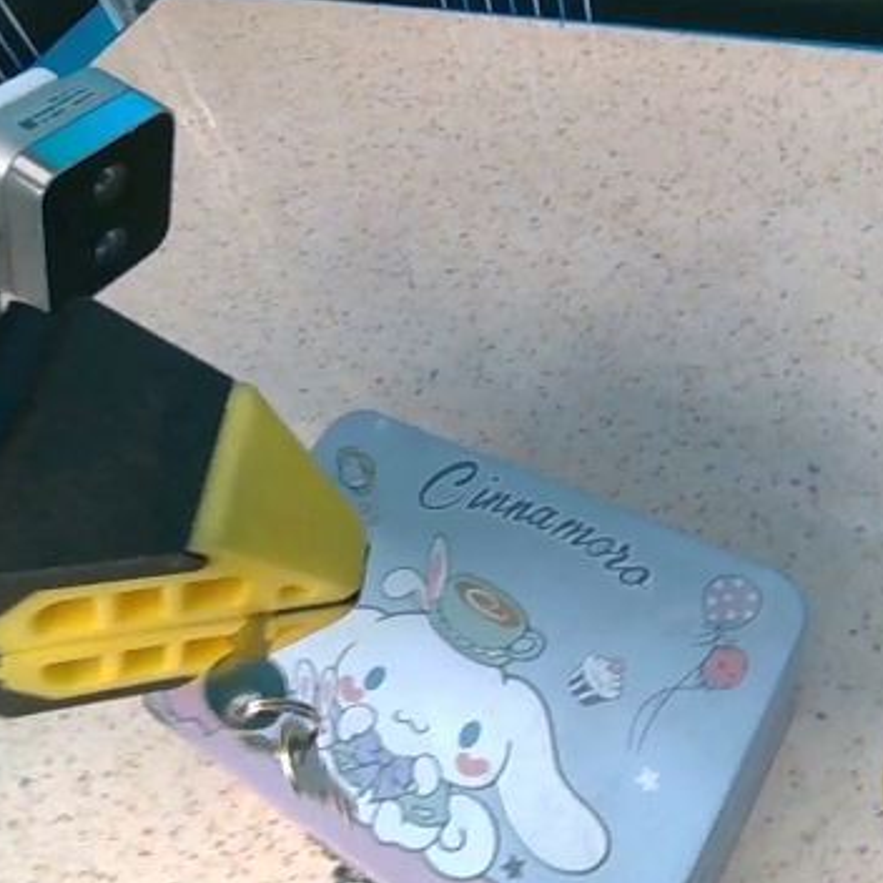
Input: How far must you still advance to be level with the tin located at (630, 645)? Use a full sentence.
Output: In the pointing direction, the distance still to close between the jaws and the tin located at (630, 645) is 148 millimetres.
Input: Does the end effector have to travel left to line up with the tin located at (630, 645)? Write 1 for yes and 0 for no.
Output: 0
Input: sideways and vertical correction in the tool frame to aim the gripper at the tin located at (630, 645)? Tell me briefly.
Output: The gripper should go 68 millimetres right and 119 millimetres down.
